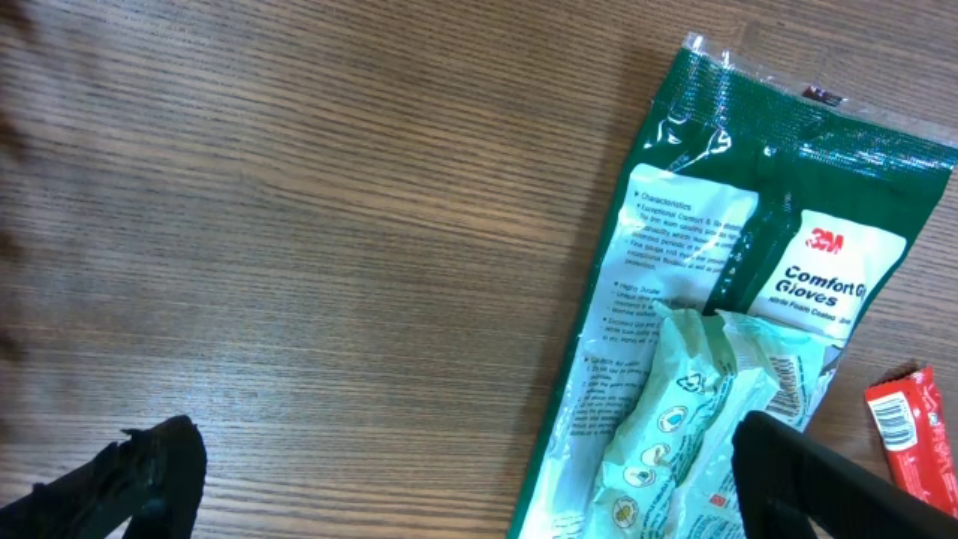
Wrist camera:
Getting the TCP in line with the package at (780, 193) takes 5 inches right and 1 inch up.
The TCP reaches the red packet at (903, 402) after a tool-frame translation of 8 inches right, 4 inches down and 5 inches forward.
